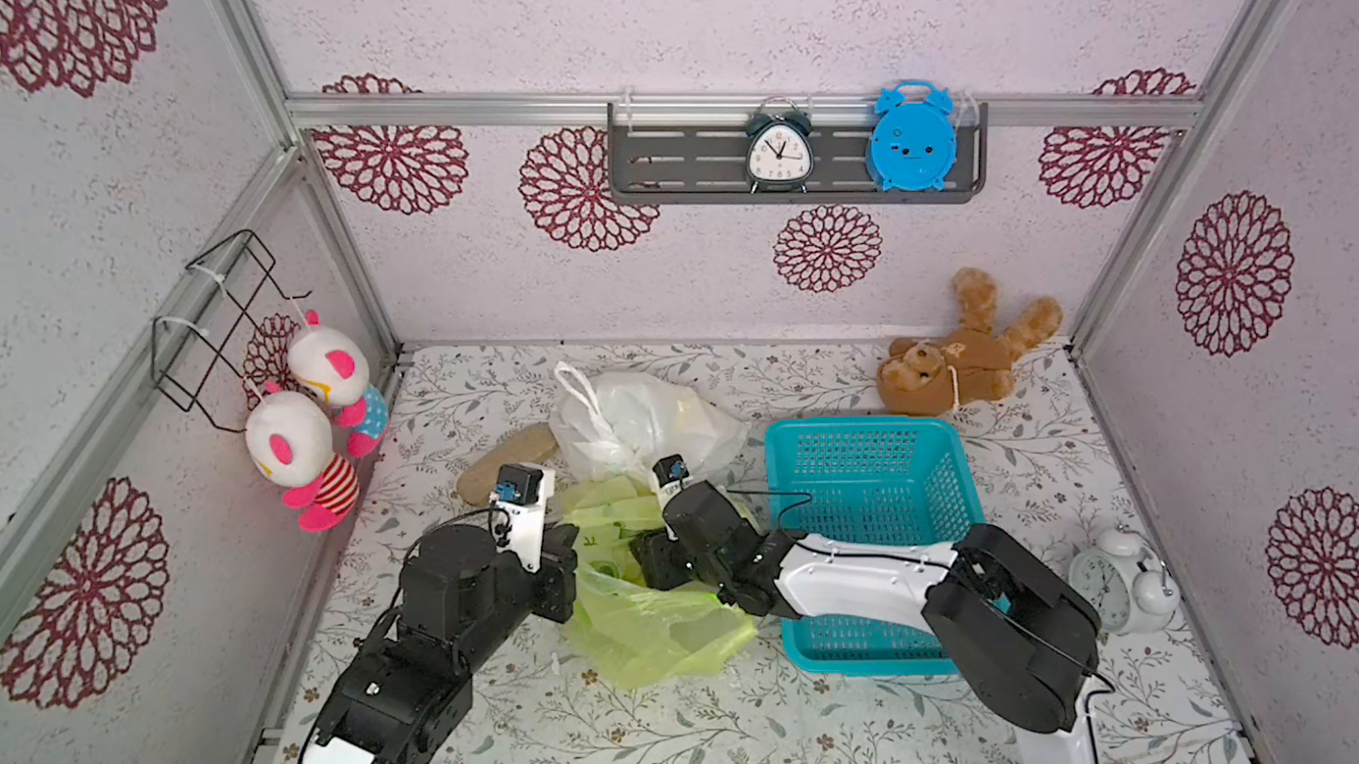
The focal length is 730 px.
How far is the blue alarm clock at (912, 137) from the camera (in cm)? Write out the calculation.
Edge pixels: (867, 137), (957, 137)
Actual size ≈ 11.3 cm
Apparent size = 957 − 867 = 90 px
Distance from the camera = focal length × actual size / apparent size = 730 × 11.3 / 90 = 91.7 cm
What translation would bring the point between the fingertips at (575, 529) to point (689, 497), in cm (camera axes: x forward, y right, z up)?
0.0, 11.6, 3.3
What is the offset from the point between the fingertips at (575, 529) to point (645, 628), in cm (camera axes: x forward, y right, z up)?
-3.6, 7.4, -9.1
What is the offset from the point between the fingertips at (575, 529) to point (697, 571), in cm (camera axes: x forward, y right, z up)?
4.7, 12.4, -5.3
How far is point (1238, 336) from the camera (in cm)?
93.0
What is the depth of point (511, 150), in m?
1.01
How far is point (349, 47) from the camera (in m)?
0.90
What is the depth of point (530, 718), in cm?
85.3
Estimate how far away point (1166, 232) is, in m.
1.07
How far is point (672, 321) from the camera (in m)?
1.26
